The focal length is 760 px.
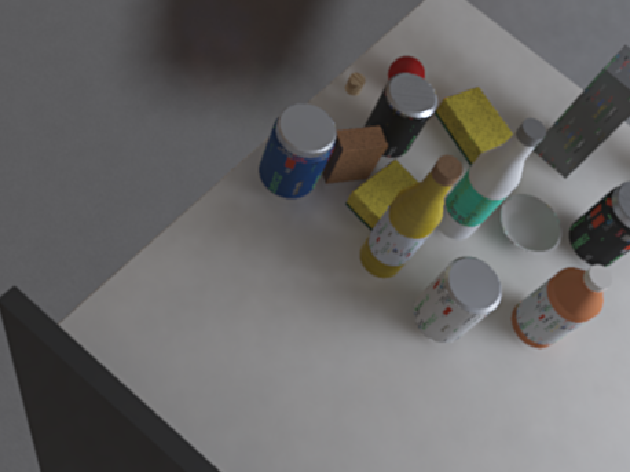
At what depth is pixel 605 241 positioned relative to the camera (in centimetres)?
104.2

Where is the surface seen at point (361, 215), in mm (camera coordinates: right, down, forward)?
(62, -28, 1025)

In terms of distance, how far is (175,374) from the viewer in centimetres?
87.7

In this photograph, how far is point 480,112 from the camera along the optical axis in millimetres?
1131

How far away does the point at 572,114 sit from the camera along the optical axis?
1.08 meters

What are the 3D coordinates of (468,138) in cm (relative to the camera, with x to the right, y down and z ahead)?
(22.5, -14.3, 110.7)

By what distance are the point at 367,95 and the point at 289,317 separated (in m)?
0.38

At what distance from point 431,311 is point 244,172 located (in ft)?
1.01

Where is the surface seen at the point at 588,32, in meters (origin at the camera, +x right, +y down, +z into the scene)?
(0.557, -0.415, 1.530)

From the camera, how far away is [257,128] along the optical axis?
2.21m

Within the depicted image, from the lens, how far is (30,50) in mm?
2138

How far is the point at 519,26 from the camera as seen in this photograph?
1.62m

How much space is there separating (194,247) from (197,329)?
108mm

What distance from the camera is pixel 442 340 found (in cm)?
97.0

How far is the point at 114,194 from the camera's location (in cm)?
200.3

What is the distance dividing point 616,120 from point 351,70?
1.280 feet

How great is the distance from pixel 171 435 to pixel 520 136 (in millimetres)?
506
